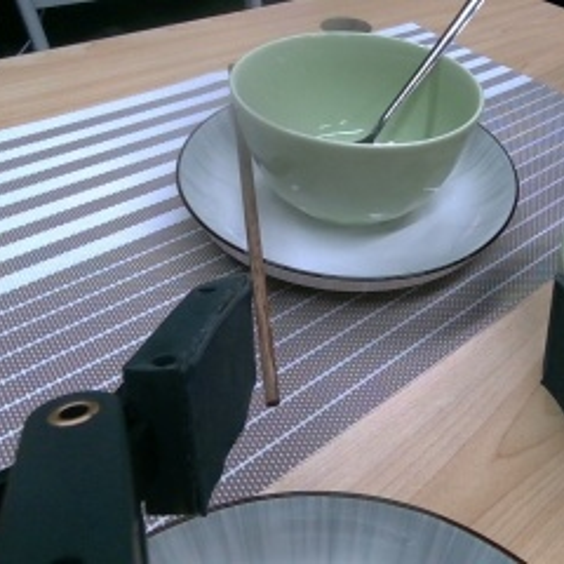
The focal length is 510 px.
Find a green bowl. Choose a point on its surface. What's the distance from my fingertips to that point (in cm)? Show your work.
Where the fingertips would meet: pixel (396, 316), depth ≈ 11.4 cm
Green bowl: pixel (320, 81), depth ≈ 29.2 cm
Forward = object depth − fingertip depth = 29.2 − 11.4 = 17.8 cm
Right of the fingertips ≈ -2.8 cm
Down from the fingertips ≈ -12.3 cm
Total distance = √(forward² + right² + down²) = √(17.8² + (-2.8)² + (-12.3)²) = 21.8 cm
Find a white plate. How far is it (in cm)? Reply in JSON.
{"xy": [391, 254], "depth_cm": 26.0}
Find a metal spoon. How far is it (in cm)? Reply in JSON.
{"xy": [405, 90], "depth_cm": 27.7}
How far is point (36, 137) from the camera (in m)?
0.327
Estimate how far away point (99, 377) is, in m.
0.209
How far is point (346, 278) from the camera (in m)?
0.215
